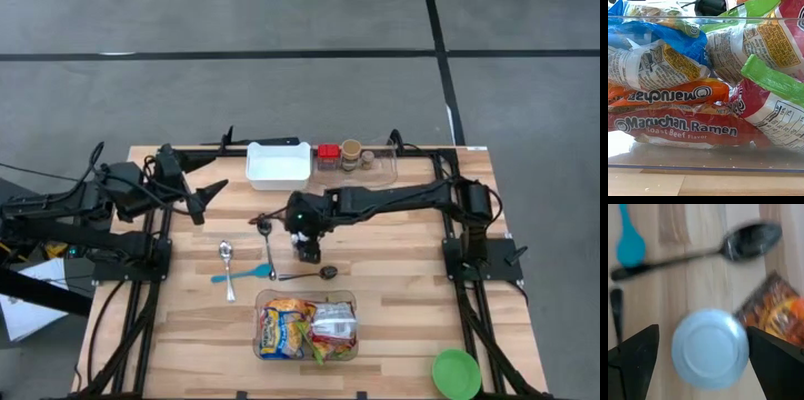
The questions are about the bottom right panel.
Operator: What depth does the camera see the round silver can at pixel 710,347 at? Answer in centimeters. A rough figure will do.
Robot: 10 cm
